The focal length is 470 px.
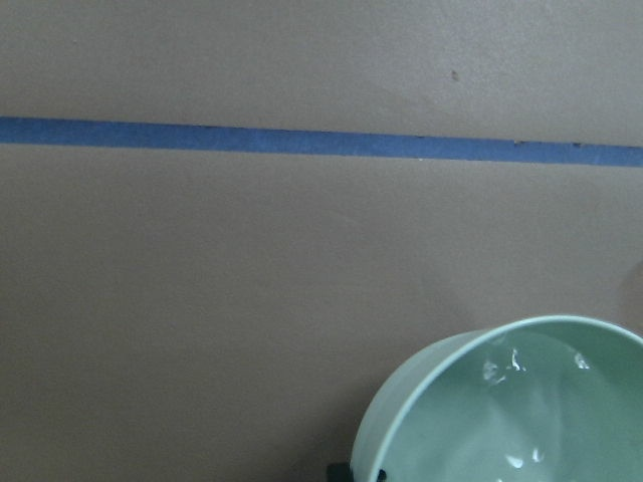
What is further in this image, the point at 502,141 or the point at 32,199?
the point at 502,141

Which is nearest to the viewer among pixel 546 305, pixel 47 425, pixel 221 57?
pixel 47 425

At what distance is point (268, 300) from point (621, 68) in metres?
0.201

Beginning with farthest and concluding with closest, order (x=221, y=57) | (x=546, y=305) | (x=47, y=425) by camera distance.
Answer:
(x=546, y=305) > (x=221, y=57) > (x=47, y=425)

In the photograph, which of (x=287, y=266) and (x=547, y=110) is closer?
(x=287, y=266)

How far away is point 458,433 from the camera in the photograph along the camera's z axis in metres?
0.188

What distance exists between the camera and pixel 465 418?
0.189m

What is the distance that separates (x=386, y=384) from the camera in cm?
18.6

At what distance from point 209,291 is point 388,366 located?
0.078 m

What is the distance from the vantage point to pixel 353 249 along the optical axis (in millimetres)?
192

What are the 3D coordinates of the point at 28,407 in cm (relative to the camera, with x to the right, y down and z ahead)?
(-10.4, 5.8, 16.5)

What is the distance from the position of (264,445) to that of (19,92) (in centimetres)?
16.1

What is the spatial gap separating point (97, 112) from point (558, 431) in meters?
0.223

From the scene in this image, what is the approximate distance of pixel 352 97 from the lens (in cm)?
19.7

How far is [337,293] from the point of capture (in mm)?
190

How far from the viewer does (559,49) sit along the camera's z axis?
0.218 m

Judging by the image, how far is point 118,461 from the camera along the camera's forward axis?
17.0 cm

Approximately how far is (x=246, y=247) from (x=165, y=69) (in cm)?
7.6

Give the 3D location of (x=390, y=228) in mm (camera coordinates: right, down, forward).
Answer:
(29, -6, 196)

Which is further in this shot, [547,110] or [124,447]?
[547,110]

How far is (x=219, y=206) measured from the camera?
0.183m

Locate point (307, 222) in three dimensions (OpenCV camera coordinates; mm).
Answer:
(-6, -9, 189)
